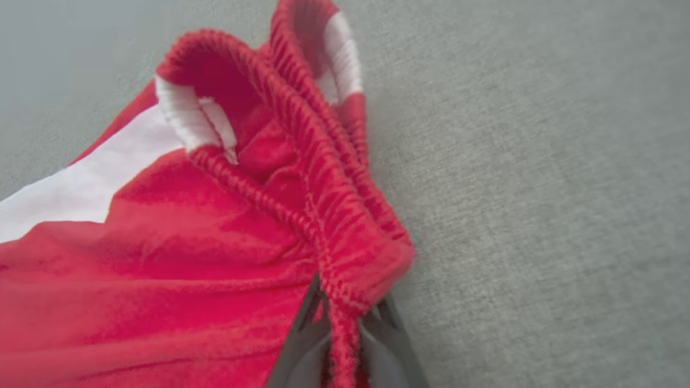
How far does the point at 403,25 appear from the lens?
15.4 cm

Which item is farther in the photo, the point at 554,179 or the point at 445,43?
the point at 445,43

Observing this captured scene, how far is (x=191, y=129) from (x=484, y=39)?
10.4cm

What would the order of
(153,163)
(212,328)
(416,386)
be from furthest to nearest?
(153,163), (212,328), (416,386)

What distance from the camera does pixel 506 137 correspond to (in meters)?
0.111

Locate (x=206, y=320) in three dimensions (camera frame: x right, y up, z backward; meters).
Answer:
(-0.046, -0.042, -0.112)

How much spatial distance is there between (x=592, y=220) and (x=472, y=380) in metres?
0.051

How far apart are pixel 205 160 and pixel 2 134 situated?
0.358 m

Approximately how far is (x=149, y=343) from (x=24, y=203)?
12.3 centimetres

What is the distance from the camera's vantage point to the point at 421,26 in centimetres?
14.9

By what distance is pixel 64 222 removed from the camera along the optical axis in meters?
0.150

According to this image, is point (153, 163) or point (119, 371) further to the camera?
point (153, 163)

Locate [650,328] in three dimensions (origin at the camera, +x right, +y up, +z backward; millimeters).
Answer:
(69, -30, -75)

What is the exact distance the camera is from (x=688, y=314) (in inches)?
2.91

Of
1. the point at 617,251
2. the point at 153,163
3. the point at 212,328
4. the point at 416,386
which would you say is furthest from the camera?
the point at 153,163

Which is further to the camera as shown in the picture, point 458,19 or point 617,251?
point 458,19

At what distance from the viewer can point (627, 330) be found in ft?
0.251

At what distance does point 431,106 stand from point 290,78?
53mm

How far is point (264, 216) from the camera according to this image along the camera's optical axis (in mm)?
118

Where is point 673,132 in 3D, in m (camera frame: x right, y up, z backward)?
(0.086, 0.016, -0.094)

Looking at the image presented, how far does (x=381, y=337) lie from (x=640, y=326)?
6.0 cm

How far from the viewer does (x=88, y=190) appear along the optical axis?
16.2 cm

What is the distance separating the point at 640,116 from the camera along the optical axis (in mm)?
99
